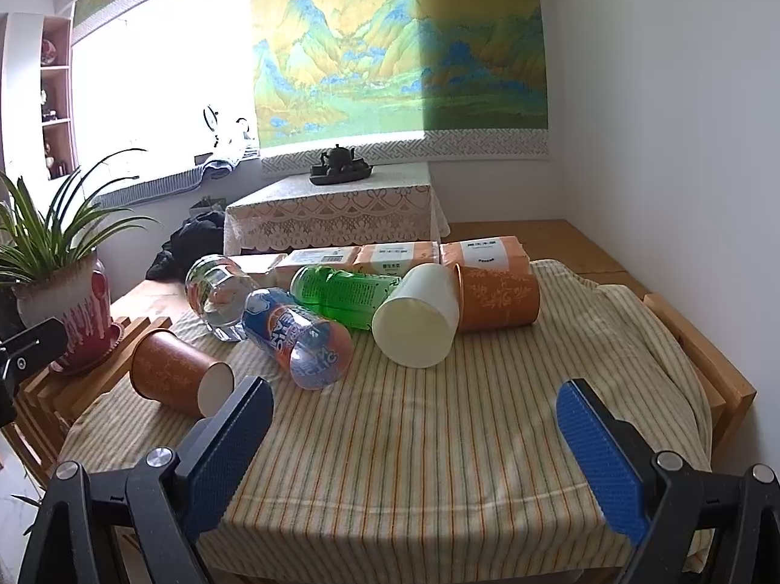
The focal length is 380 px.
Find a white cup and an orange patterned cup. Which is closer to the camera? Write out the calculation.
White cup: at (416, 322), depth ~ 33.1 cm
Orange patterned cup: at (494, 297), depth ~ 36.8 cm
Comparison: 33.1 < 36.8
Closer to the camera: white cup
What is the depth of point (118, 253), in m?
1.999
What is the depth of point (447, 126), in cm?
171.1
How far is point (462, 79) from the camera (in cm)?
161.4
